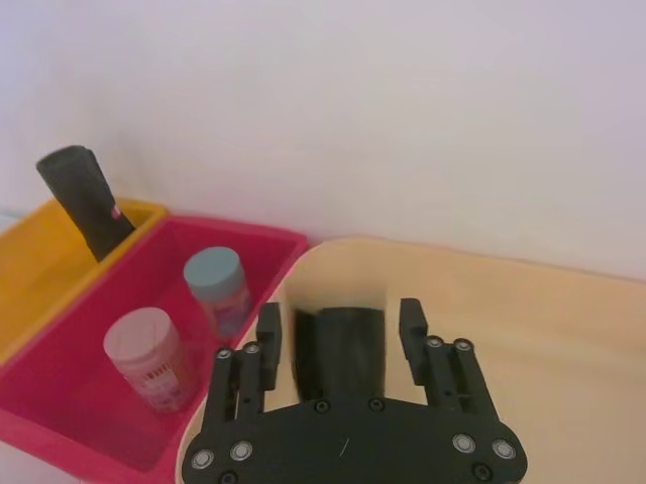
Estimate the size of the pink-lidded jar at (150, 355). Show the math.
Physical size ~ 9.0 cm
Edges: (125, 316), (184, 405)
Size in the image = sqrt((184 - 125)**2 + (405 - 316)**2) = 107 px
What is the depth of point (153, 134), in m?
0.422
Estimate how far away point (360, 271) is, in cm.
36.8
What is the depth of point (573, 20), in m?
0.212
